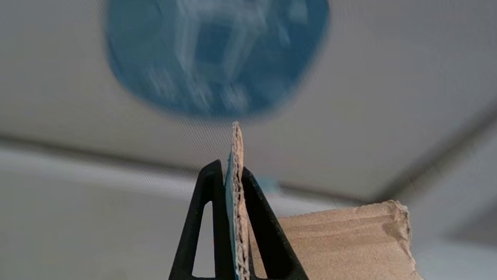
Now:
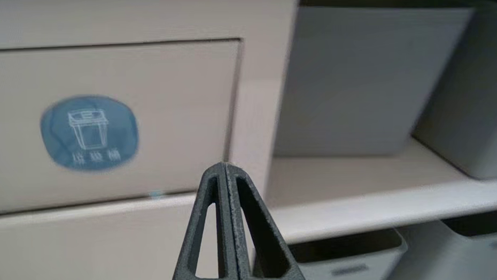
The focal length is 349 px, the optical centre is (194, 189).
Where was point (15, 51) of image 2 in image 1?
out of view
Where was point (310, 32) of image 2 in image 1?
out of view
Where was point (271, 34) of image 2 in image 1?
out of view
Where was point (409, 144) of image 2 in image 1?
out of view
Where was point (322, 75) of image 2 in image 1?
out of view
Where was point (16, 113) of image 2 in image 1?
out of view
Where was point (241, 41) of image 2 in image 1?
out of view
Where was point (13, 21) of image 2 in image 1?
out of view
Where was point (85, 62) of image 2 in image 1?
out of view
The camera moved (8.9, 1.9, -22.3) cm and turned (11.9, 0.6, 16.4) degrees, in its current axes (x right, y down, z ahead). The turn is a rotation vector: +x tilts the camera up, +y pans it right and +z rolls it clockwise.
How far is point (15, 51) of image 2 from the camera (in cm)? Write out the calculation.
Match in image 1: out of view, so can't triangulate
Estimated depth ≈ 30.0 cm
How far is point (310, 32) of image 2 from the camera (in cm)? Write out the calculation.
Match in image 1: out of view, so can't triangulate
Estimated depth ≈ 56.7 cm
